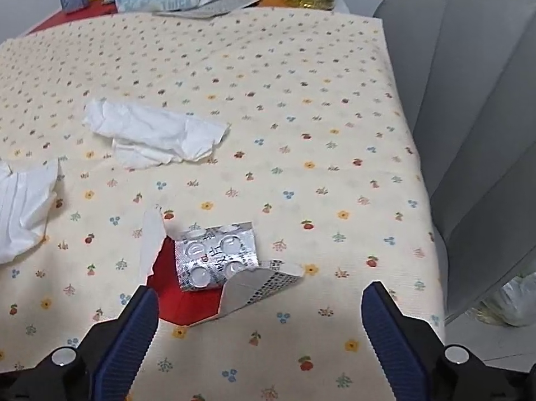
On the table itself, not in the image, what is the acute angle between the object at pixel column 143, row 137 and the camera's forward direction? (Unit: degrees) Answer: 84 deg
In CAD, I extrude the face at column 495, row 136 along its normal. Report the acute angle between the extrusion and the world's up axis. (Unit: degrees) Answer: 76 deg
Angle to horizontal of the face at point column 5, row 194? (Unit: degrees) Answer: 7 deg
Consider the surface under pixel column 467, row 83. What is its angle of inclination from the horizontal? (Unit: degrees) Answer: 72 deg
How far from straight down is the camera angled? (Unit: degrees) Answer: 41 deg
